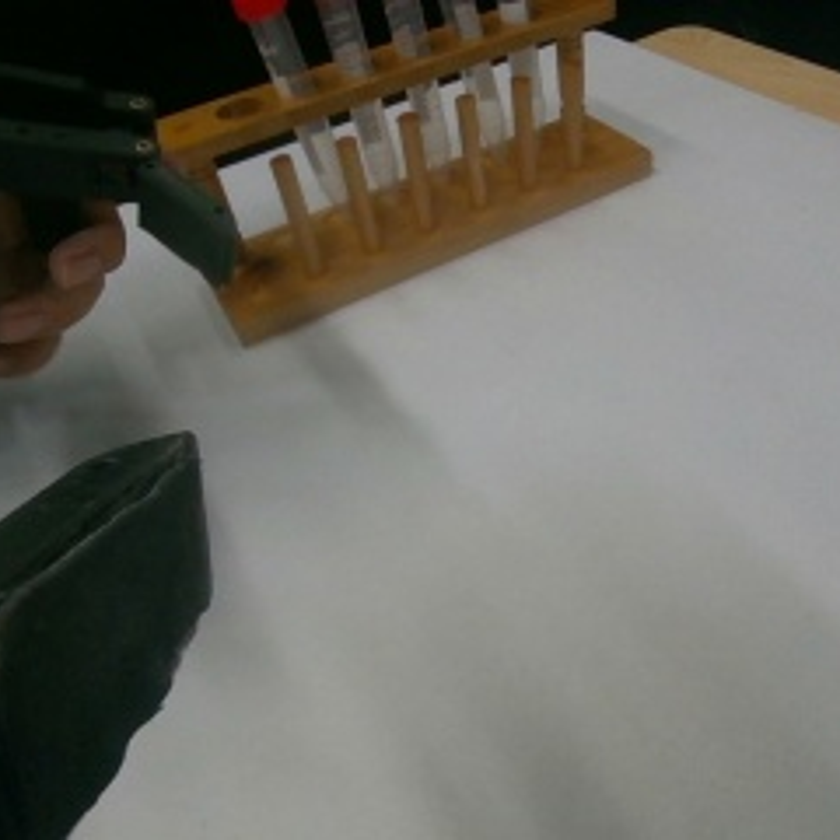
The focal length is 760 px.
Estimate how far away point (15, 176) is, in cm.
22.7
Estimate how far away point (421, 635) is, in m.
0.24
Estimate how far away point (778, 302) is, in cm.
33.7
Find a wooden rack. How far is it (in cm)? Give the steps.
Pixel: (358, 246)
Edges: (378, 46), (448, 255)
Apparent size = sqrt((448 - 378)**2 + (255 - 46)**2) = 220 px
Real size ~ 10.2 cm
Depth = focal length * real size / apparent size = 760 * 10.2 / 220 = 35.2 cm
